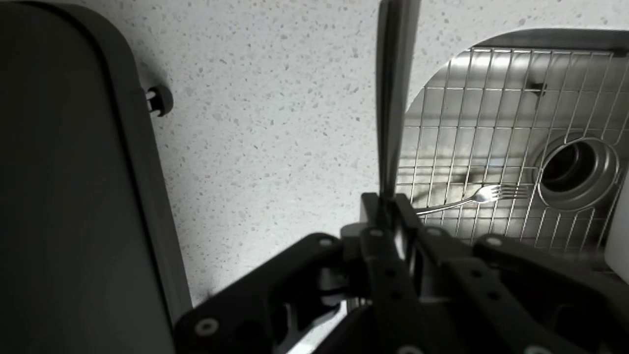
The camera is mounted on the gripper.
Question: What distance separates the point at 334,312 from the camera?
Answer: around 5.0 in

Question: Find out if the sink worktop seen at 270,123 is farther than 5.8 in from the camera
(yes/no)
Answer: yes

Question: Is it the point at 431,17 or the fork seen at 485,193 that's closer to the camera?
Answer: the point at 431,17

Question: Could you tell me how far apart the sink worktop seen at 270,123 and the fork seen at 485,193 really are?
Answer: around 16.2 in

Question: What depth does the camera see the sink grid seen at 457,117 at?
Answer: around 19.7 in

Question: What depth does the camera see the point at 420,241 at?
Answer: around 4.9 in

Question: Which is at less depth: the point at 81,218 or the point at 504,307?
Answer: the point at 504,307

